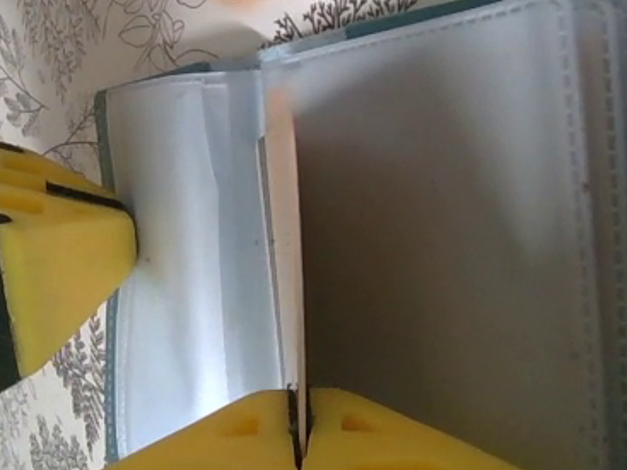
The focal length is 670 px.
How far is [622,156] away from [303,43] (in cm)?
6.2

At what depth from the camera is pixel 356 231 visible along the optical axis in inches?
4.07

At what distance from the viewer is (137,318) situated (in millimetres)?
165

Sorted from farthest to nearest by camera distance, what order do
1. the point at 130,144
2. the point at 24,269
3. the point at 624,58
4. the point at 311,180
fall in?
1. the point at 130,144
2. the point at 24,269
3. the point at 311,180
4. the point at 624,58

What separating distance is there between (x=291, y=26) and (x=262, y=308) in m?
0.053

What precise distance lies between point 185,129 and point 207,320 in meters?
0.040

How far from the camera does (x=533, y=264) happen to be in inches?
3.22

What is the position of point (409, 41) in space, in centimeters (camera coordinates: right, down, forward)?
(1.3, -2.7, 9.2)

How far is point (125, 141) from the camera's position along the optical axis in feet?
0.522

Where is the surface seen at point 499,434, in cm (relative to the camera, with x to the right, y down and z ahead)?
(2.4, 2.6, 9.0)

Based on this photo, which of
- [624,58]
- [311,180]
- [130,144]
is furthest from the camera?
[130,144]

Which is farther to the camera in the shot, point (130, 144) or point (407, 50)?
point (130, 144)

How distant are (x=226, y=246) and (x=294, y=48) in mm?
41

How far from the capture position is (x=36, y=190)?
0.152m

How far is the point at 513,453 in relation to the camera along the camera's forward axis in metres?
0.088

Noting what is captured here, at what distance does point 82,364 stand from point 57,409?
0.035 metres

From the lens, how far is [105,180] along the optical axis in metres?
0.173

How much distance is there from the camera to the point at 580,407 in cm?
8.1

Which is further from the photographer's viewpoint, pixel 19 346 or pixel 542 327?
pixel 19 346

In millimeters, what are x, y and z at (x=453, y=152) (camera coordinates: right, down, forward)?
(18, -11, 88)

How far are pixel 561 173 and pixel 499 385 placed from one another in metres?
0.029

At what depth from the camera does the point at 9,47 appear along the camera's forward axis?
0.235 metres
